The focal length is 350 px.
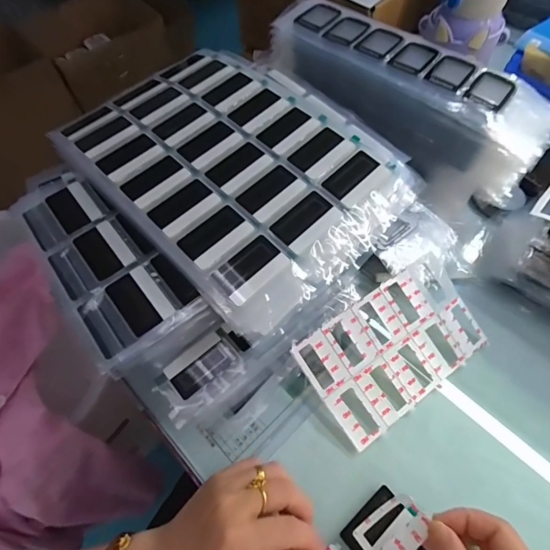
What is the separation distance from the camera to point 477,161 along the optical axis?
355 mm

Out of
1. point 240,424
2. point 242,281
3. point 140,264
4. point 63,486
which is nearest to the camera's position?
point 242,281

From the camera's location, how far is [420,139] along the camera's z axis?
0.364 m

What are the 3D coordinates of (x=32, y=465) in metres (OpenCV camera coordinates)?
(-0.332, 0.261, 0.486)

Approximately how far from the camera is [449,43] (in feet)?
1.422

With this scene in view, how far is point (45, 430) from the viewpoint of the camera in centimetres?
49.6

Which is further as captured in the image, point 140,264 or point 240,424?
point 240,424

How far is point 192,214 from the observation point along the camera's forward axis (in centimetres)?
29.1

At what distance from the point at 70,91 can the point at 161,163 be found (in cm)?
157.6

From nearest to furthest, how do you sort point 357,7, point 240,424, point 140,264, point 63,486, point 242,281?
1. point 242,281
2. point 140,264
3. point 240,424
4. point 63,486
5. point 357,7

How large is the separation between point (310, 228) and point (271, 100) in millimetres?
156

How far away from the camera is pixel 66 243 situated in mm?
308

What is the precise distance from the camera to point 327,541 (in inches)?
10.87

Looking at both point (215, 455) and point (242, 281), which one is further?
point (215, 455)

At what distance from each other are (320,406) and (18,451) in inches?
17.08

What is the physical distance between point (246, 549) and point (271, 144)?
1.032ft

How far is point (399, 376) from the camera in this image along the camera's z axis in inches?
12.97

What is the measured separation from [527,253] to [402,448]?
0.232m

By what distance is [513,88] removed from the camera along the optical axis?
33.5 cm

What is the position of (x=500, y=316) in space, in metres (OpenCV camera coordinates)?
(0.249, 0.046, 0.383)

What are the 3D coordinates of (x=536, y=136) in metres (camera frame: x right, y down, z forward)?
(0.240, -0.127, 0.321)

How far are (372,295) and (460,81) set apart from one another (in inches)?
8.68

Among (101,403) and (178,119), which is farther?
(101,403)
